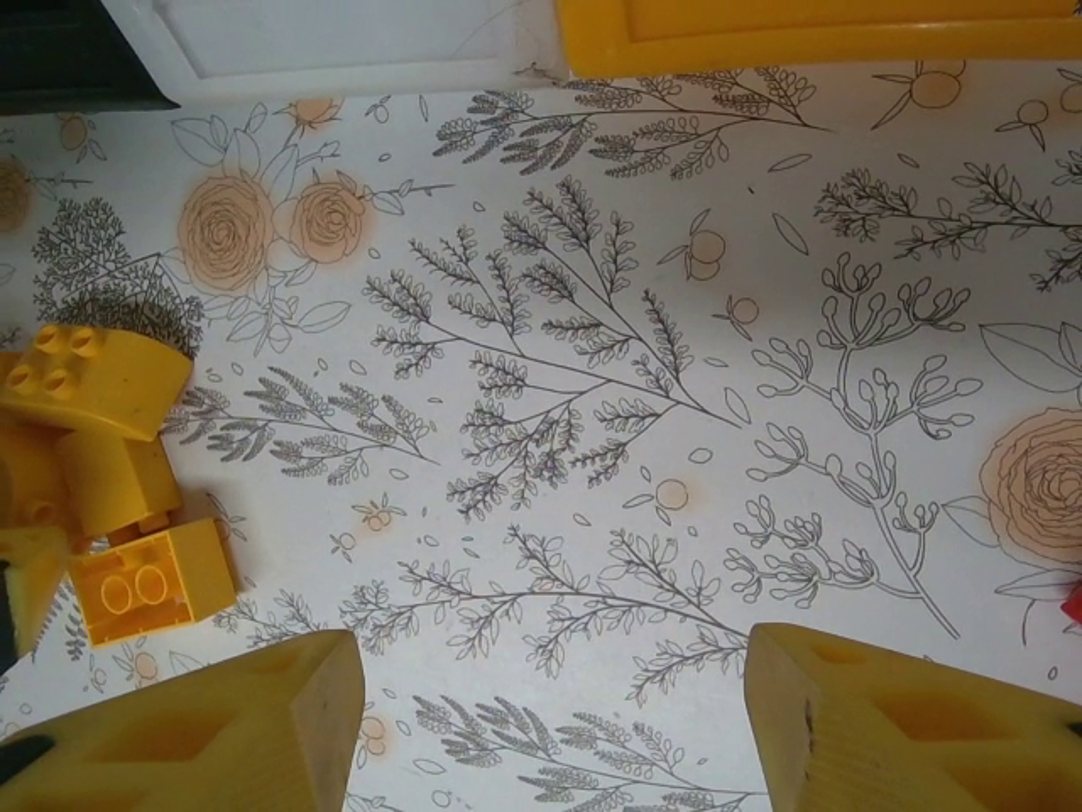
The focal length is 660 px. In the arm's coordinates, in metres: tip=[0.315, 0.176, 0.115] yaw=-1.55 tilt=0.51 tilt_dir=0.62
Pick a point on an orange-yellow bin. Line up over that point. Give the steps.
Orange-yellow bin: pixel (812, 34)
Where the gripper would land: (655, 519)
Gap right in the image ~ 0.040 m
Gap up in the image ~ 0.112 m
Image right, in the arm's axes = (cos(yaw), sin(yaw)) = (cos(-1.55), sin(-1.55)) = (0.021, -1.000)
Image up, in the arm's axes = (-sin(yaw), cos(yaw)) = (1.000, 0.021)
Move = gap right * image right + gap up * image up = 0.040 * (0.021, -1.000) + 0.112 * (1.000, 0.021) = (0.113, -0.038) m
Goal = tip + move = (0.315, 0.176) + (0.113, -0.038) = (0.428, 0.138) m
Distance to move = sqrt(0.113**2 + (-0.038)**2) = 0.119 m
Already lined up (within 0.02 m)? 0.119 >= 0.02, so no
